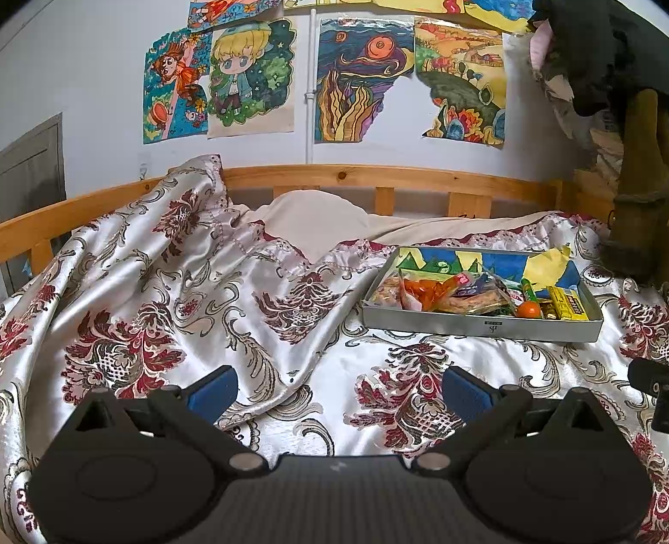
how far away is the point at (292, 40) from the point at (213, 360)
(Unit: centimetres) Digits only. 83.3
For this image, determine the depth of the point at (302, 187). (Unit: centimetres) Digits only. 79.2
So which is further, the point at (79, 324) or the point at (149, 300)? point at (149, 300)
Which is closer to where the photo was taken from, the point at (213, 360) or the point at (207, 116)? point at (213, 360)
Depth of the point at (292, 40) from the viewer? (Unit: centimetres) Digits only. 70.8
